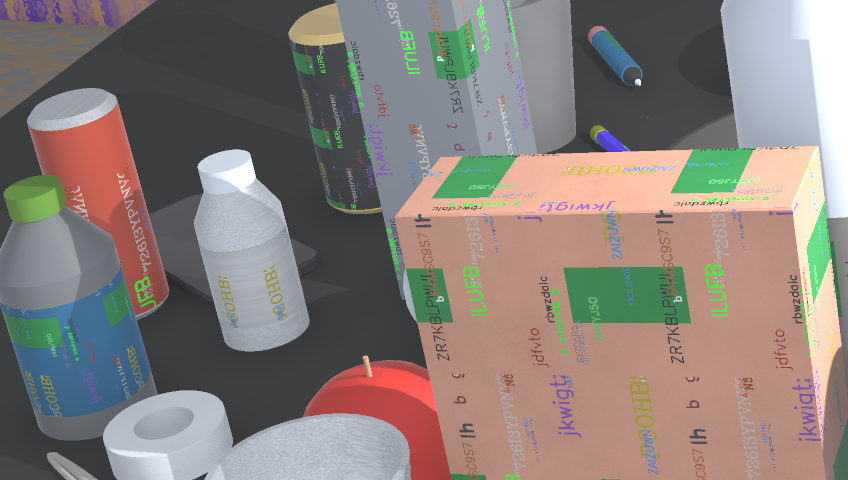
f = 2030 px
depth from camera for the bottle near <69, 314>
A) 1506 mm
B) 1057 mm
-> B) 1057 mm
How far does the bottle near <69, 314> sit from the can near <101, 182>?
A) 130 mm
B) 62 mm
C) 272 mm
D) 567 mm
-> A) 130 mm
i need the depth for the can near <101, 182>
A) 2470 mm
B) 1166 mm
-> B) 1166 mm
So how far away from us is the surface at <189, 459> in this picture?
A) 1025 mm
B) 562 mm
C) 1871 mm
D) 3413 mm
-> A) 1025 mm
In the actual world, the surface at <374, 41> is how far from the surface at <592, 470>?
A) 488 mm
B) 340 mm
C) 700 mm
D) 1004 mm
-> B) 340 mm
Give me the difference in range between the surface at <374, 41> and the surface at <592, 470>, the first being farther.
A) 147 mm
B) 257 mm
-> B) 257 mm
Is the surface at <79, 414> more in the foreground than the surface at <27, 142>?
A) Yes
B) No
-> A) Yes
At what distance from the camera does the surface at <605, 6> appear?
A) 925 mm
B) 1541 mm
C) 555 mm
D) 333 mm
-> B) 1541 mm
